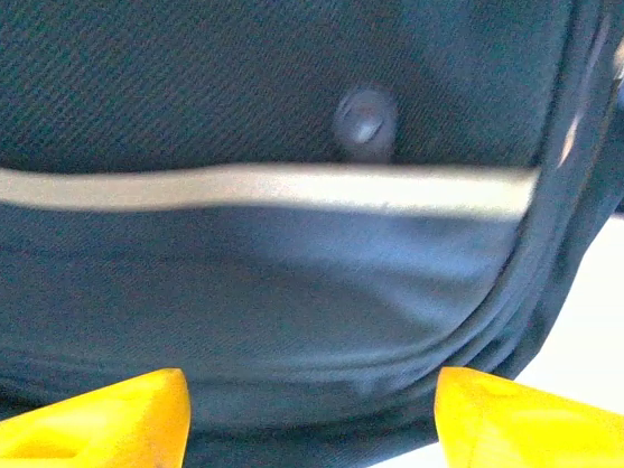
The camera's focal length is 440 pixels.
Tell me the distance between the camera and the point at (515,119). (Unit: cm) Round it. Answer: 11 cm
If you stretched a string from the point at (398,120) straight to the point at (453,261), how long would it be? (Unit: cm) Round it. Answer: 4 cm
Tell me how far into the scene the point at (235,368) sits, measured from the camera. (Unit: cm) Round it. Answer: 13 cm
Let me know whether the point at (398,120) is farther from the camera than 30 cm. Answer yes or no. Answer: No
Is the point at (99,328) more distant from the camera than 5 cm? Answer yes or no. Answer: Yes
